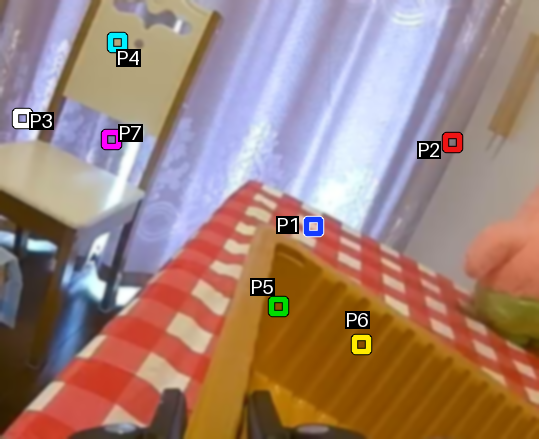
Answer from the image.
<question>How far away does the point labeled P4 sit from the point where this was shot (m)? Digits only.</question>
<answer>1.48</answer>
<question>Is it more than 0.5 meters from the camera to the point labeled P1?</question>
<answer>Yes</answer>
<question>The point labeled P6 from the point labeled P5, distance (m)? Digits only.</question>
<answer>0.05</answer>
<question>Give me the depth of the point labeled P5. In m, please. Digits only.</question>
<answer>0.29</answer>
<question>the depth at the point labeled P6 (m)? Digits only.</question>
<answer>0.29</answer>
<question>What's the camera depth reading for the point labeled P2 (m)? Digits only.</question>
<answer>1.49</answer>
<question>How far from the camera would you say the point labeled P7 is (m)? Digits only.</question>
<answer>1.58</answer>
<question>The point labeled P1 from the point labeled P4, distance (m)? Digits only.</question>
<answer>1.05</answer>
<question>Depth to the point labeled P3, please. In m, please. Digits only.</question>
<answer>1.65</answer>
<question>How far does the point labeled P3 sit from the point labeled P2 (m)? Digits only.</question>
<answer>1.24</answer>
